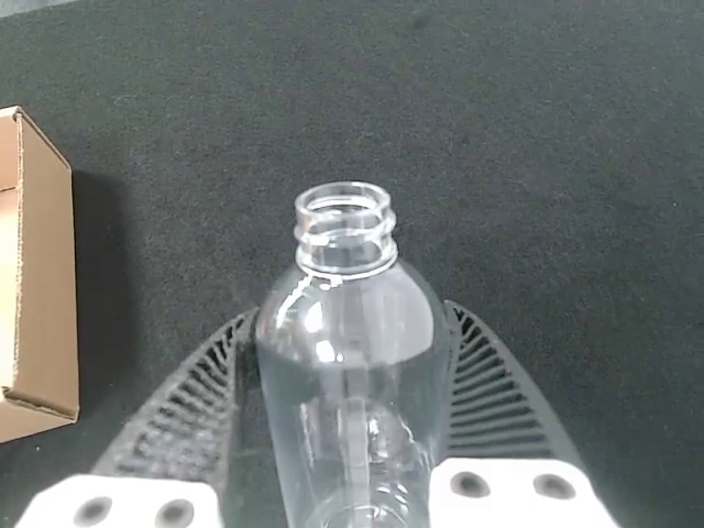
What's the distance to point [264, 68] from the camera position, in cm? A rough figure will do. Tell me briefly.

It's about 33 cm away.

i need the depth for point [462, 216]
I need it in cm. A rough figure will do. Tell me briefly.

Point [462, 216] sits about 26 cm away.

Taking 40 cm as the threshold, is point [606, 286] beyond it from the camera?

no

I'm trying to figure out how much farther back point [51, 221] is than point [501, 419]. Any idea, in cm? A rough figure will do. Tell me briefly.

15 cm more distance.

